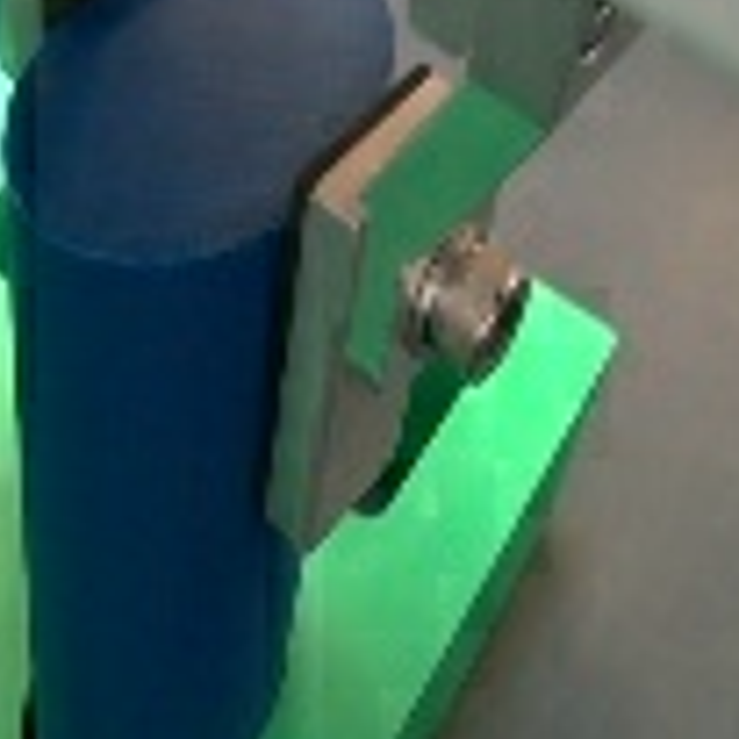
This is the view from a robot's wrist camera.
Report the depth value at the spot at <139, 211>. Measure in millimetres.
116 millimetres
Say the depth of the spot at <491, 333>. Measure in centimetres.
11.4 centimetres
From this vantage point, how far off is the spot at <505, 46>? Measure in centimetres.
10.5 centimetres
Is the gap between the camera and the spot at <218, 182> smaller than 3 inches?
no
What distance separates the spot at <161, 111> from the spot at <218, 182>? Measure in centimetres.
1.1 centimetres
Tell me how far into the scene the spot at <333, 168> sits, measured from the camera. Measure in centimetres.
11.9 centimetres
